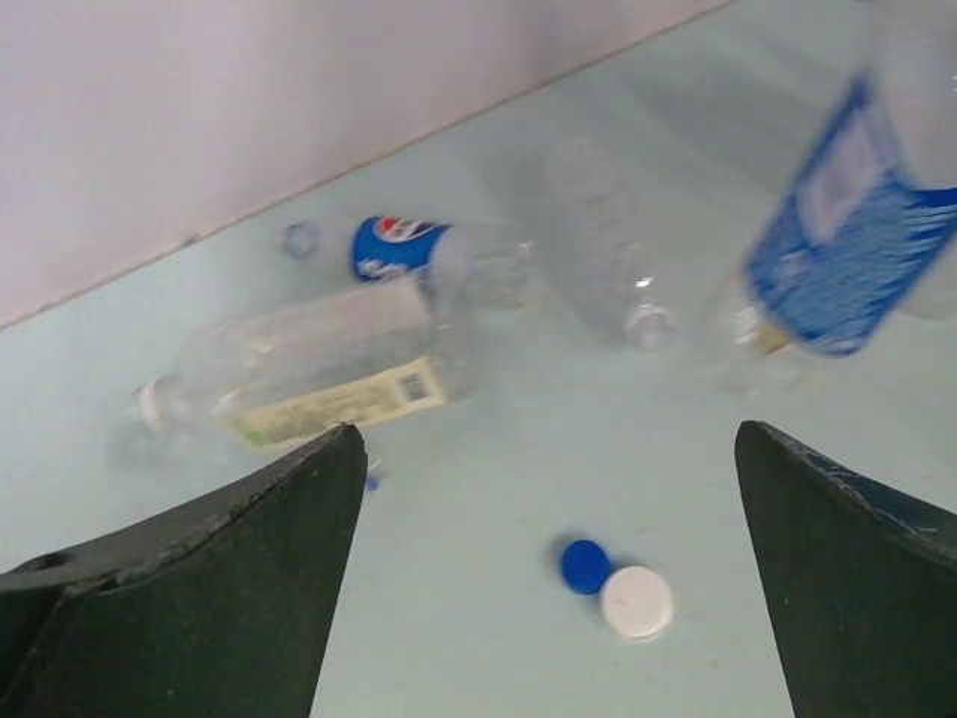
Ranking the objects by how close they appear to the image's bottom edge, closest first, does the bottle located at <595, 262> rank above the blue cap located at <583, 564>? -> no
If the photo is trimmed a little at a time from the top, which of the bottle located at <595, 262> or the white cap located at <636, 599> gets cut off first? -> the bottle
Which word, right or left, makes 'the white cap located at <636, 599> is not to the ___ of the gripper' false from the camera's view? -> right
